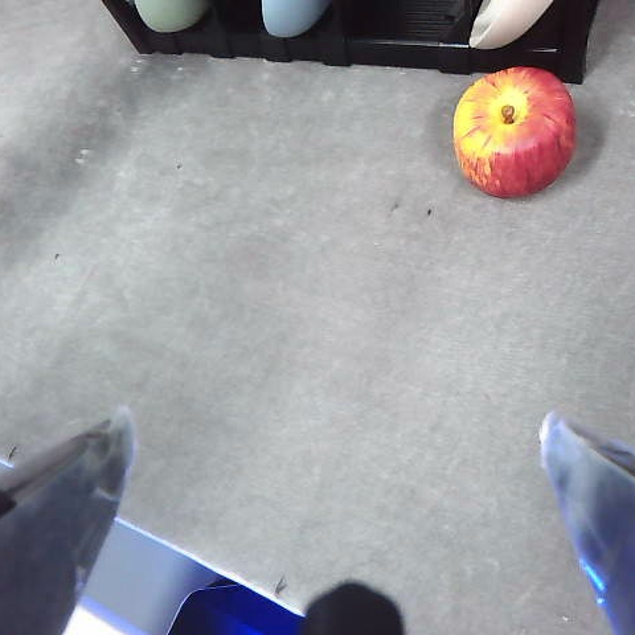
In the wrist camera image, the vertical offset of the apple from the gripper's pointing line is 5.4 centimetres up.
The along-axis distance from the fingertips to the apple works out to 24.0 centimetres.
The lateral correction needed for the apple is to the right.
